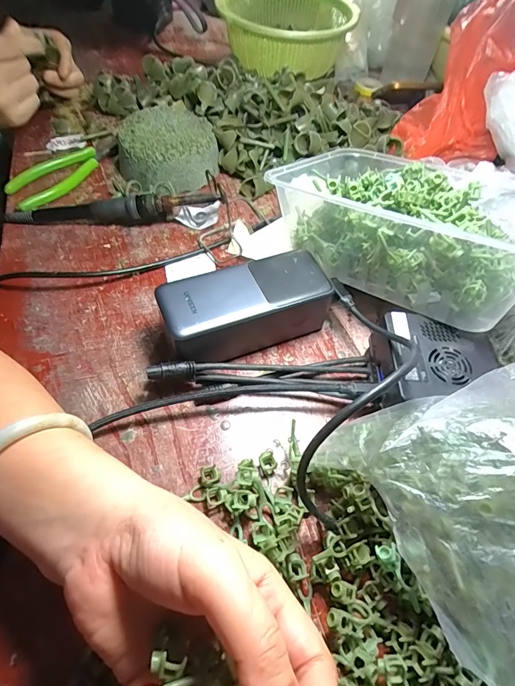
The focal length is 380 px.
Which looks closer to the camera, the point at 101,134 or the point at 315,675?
the point at 315,675

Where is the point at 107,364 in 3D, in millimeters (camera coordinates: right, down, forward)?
(-117, 16, 294)

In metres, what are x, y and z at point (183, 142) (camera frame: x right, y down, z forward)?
(-0.077, -0.211, 0.395)

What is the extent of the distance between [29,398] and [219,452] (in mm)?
123

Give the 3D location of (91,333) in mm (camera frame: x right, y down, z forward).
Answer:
(-136, -8, 308)

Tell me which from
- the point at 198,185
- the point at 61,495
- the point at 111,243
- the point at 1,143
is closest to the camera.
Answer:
the point at 61,495

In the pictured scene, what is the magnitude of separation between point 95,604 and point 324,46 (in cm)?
68.0

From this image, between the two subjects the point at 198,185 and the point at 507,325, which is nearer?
the point at 507,325

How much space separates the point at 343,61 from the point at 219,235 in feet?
1.500

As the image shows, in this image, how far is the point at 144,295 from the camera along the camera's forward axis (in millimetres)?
334

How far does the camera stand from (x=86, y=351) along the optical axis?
0.977 feet

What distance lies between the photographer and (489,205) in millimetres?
330

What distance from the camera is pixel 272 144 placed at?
1.379 feet

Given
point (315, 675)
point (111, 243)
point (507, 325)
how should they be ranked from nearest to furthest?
point (315, 675), point (507, 325), point (111, 243)

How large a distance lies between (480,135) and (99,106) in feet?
1.507

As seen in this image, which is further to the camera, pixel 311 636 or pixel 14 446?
pixel 14 446

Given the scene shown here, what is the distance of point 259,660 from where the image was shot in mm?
128

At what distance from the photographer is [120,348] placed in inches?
11.92

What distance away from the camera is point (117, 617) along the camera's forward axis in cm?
16.2

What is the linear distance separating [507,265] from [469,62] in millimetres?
264

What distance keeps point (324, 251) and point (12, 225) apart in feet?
0.973

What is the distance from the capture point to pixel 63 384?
282 mm

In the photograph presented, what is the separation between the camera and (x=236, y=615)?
13.4 cm
